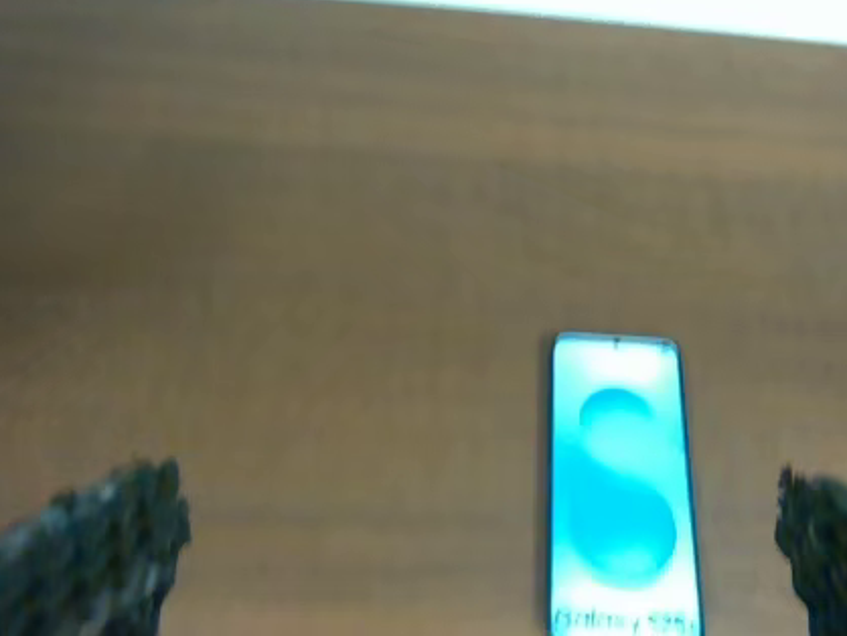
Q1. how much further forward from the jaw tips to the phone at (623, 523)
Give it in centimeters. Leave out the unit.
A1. 17.0

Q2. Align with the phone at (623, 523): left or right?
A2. right

